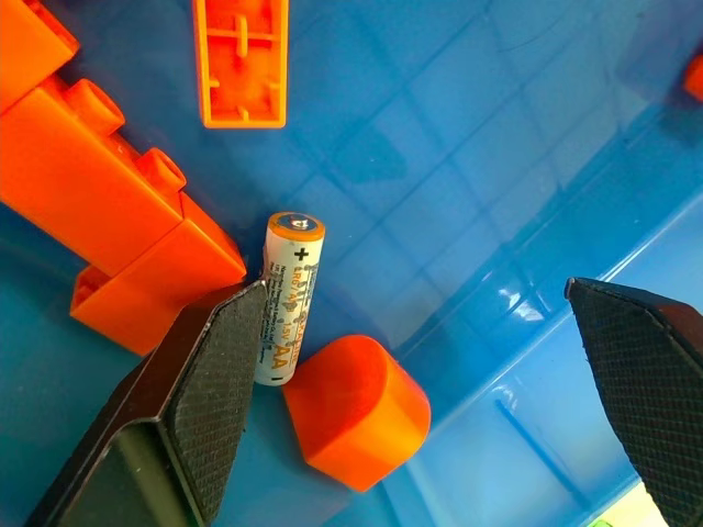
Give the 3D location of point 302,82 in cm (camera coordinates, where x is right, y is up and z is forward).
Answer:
(-0.9, 3.9, 9.3)

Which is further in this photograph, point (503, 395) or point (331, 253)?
point (503, 395)

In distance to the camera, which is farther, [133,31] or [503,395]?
[503,395]

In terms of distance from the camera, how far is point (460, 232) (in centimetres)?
13.3

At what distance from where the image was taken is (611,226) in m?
0.155

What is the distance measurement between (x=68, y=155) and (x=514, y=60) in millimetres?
103

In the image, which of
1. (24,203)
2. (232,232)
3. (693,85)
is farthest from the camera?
(693,85)

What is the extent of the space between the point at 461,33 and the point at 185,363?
9.3 cm

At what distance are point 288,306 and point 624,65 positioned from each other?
0.118 metres

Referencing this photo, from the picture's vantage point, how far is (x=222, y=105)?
8.2cm

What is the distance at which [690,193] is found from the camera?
16.0 cm

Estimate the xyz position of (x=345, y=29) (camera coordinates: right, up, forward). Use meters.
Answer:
(0.000, 0.049, 0.090)

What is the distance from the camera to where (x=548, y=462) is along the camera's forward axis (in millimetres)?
135

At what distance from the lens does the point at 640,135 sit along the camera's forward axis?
14.0 cm

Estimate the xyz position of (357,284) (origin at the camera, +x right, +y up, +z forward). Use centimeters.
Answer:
(0.3, -0.6, 12.9)

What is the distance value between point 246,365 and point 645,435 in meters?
0.073

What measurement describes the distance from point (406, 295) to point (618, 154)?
8.4 centimetres

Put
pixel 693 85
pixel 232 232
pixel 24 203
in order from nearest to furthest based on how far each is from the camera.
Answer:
pixel 24 203 → pixel 232 232 → pixel 693 85

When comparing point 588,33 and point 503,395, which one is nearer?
point 588,33

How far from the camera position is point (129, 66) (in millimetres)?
79

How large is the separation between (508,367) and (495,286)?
3.6cm

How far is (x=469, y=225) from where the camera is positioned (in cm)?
13.3

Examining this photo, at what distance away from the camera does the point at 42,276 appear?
8.9cm
